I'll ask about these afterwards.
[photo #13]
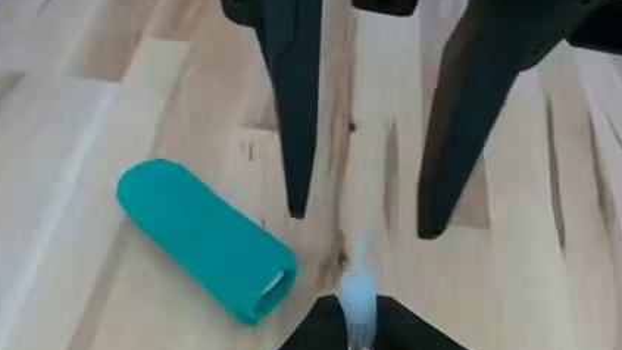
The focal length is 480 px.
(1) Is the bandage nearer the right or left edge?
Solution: Left.
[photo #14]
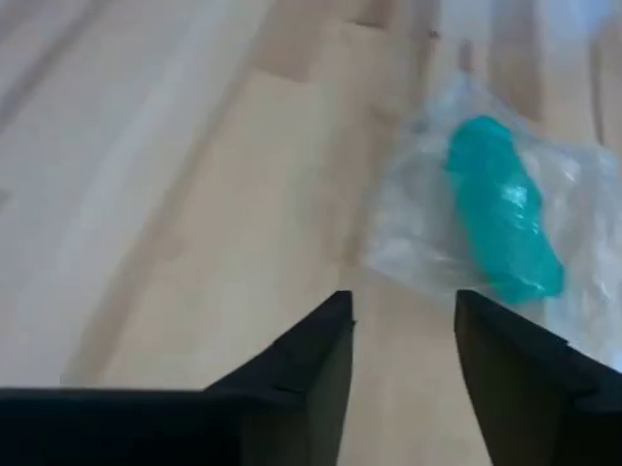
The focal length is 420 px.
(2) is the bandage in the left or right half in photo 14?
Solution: Right.
